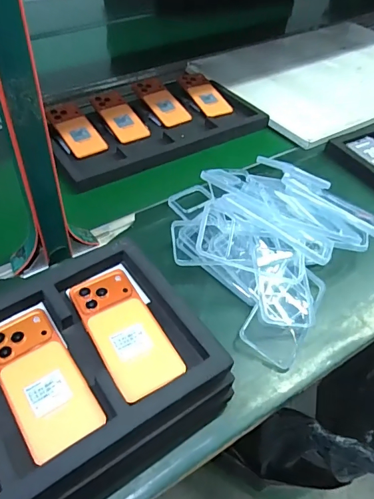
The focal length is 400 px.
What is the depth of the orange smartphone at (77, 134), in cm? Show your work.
Edges: (57, 105), (93, 155)
Physical size across the view ≈ 13.2 cm
Size in pixels = √((93 − 57)² + (155 − 105)²) = 62 px
Distance = focal length × physical size ÷ size in pixels = 400 × 13.2 ÷ 62 = 85.2 cm
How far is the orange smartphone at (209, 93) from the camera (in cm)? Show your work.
Edges: (185, 73), (223, 116)
Physical size across the view ≈ 13.9 cm
Size in pixels = √((223 − 185)² + (116 − 73)²) = 57 px
Distance = focal length × physical size ÷ size in pixels = 400 × 13.9 ÷ 57 = 97.5 cm
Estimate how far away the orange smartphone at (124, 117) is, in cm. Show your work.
Edges: (99, 93), (138, 140)
Physical size across the view ≈ 13.7 cm
Size in pixels = √((138 − 99)² + (140 − 93)²) = 61 px
Distance = focal length × physical size ÷ size in pixels = 400 × 13.7 ÷ 61 = 89.8 cm
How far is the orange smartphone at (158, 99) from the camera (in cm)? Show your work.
Edges: (143, 80), (180, 124)
Physical size across the view ≈ 13.7 cm
Size in pixels = √((180 − 143)² + (124 − 80)²) = 57 px
Distance = focal length × physical size ÷ size in pixels = 400 × 13.7 ÷ 57 = 96.1 cm
